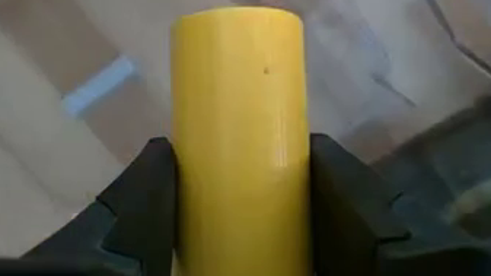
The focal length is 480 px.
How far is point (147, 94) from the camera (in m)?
0.223
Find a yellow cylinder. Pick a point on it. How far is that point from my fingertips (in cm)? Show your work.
Where the fingertips would meet: pixel (222, 162), depth ≈ 10.9 cm
Yellow cylinder: pixel (244, 260), depth ≈ 7.9 cm
Ahead = object depth - fingertip depth = 7.9 - 10.9 = -3.0 cm
Right of the fingertips ≈ 0.1 cm
Down from the fingertips ≈ 1.1 cm
Distance = sqrt(ahead^2 + right^2 + down^2) = sqrt((-3.0)^2 + 0.1^2 + 1.1^2) = 3.2 cm
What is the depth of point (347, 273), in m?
0.070
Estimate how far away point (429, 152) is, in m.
0.228
